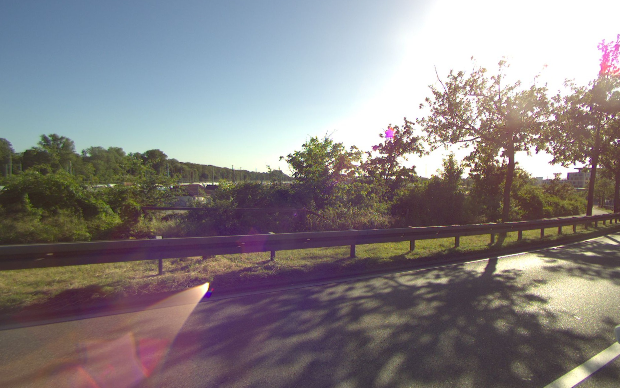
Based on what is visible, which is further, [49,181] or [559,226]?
[559,226]

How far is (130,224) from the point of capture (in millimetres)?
8282

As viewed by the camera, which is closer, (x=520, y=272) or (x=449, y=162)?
(x=520, y=272)

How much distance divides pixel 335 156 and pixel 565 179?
43037 millimetres

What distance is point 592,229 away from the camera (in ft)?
48.6

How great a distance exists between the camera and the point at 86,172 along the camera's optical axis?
9.33m

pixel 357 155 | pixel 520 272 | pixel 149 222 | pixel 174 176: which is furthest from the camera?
pixel 357 155

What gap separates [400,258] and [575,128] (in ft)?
54.2

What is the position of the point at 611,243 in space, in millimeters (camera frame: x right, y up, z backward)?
(10405, -1650, -11127)

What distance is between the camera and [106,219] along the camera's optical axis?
840 centimetres

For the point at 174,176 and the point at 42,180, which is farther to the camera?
the point at 174,176

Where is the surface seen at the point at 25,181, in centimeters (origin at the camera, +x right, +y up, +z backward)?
(-709, 30, -824)

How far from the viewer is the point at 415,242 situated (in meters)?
9.28

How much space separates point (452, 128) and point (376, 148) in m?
10.5

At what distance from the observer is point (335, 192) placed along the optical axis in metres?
14.5

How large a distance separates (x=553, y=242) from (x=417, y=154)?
237 inches

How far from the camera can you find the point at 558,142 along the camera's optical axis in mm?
19685

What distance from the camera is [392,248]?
8.30 metres

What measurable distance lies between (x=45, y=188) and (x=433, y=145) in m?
13.4

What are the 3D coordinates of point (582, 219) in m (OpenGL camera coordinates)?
(13.90, -1.26, -16.48)

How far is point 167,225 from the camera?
903cm

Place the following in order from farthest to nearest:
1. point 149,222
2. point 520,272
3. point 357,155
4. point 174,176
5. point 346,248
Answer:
point 357,155 > point 174,176 > point 149,222 > point 346,248 > point 520,272

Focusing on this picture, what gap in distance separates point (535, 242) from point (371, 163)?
43.6ft
